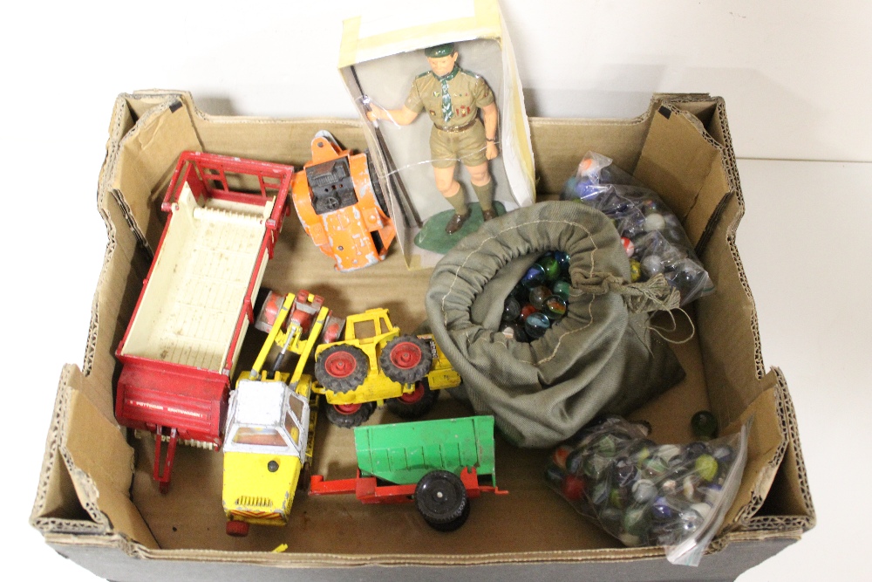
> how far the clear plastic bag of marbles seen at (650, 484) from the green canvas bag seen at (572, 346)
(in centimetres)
9.0 cm
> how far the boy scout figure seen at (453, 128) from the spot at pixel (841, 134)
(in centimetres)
29.5 cm
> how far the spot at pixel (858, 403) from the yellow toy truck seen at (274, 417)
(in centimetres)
38.0 cm
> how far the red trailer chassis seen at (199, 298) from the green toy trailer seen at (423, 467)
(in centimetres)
18.8 cm
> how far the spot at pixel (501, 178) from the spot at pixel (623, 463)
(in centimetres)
21.0 cm
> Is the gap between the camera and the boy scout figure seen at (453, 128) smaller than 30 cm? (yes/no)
no
